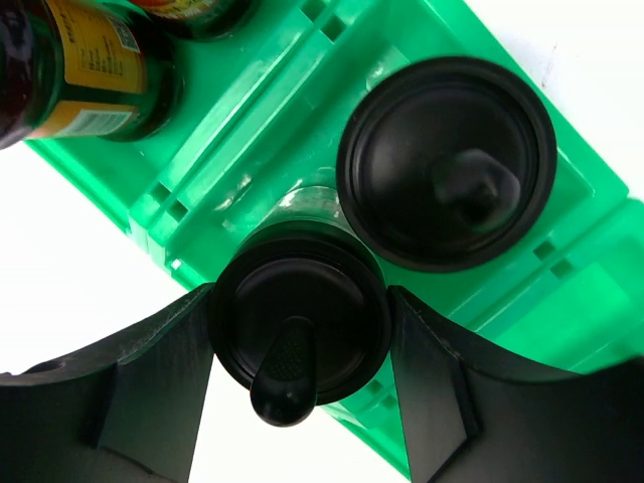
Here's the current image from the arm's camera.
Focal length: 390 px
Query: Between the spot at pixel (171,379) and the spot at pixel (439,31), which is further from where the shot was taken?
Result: The spot at pixel (439,31).
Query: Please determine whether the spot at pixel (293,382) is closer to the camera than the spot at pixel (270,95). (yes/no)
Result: Yes.
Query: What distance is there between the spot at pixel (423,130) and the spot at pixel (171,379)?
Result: Roughly 94 mm.
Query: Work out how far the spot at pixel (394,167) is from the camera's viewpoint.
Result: Roughly 110 mm.
